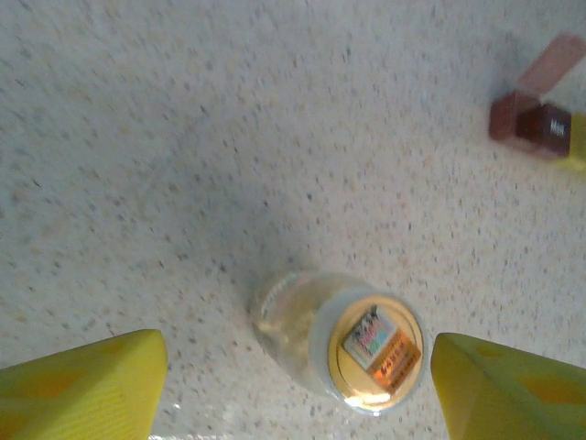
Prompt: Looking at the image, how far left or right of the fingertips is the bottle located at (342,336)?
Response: 0.6 in right

